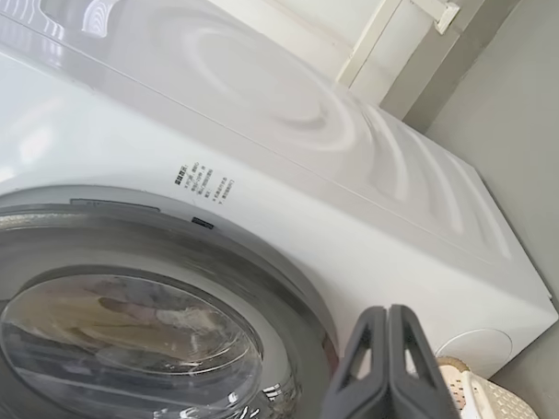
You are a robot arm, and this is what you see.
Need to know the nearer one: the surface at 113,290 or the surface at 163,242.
surface at 163,242

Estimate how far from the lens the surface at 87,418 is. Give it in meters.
0.671

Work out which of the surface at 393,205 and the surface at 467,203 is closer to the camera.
surface at 393,205

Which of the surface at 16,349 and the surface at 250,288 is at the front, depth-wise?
surface at 250,288

